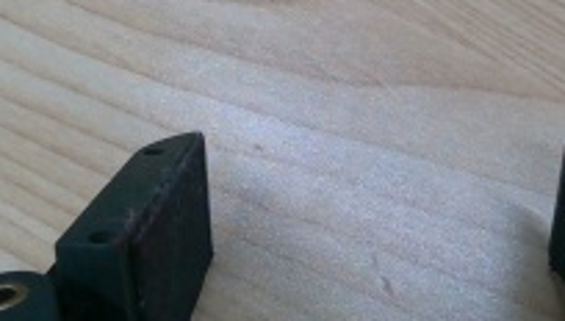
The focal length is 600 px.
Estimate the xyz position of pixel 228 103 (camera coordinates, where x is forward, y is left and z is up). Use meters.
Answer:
(0.124, 0.011, 0.012)

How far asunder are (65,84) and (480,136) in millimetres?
86

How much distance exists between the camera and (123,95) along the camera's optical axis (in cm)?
12.7

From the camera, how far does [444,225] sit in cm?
10.8

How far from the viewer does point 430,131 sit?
11.8 cm

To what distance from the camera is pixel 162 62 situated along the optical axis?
0.131 metres

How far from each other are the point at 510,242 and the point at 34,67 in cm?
10.3

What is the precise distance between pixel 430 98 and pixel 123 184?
0.069 metres

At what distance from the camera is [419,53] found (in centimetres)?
12.7

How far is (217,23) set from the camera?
0.442ft

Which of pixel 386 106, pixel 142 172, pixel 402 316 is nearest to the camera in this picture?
pixel 142 172

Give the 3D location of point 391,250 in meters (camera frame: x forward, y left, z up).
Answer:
(0.107, -0.020, -0.016)

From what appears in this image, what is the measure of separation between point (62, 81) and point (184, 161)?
0.058 m

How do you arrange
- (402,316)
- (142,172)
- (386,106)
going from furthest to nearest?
(386,106) > (402,316) > (142,172)

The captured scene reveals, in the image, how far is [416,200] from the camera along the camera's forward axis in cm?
11.1

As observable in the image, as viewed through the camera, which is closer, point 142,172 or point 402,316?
point 142,172

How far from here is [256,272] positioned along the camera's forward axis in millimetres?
107

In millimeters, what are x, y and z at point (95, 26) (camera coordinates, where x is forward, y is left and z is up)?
(136, 41, 30)

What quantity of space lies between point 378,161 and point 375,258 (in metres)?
0.020

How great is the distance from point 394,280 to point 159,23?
7.6 centimetres

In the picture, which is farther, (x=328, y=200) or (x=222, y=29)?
(x=222, y=29)

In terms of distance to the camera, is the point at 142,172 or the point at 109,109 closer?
the point at 142,172

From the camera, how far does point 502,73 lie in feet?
0.406
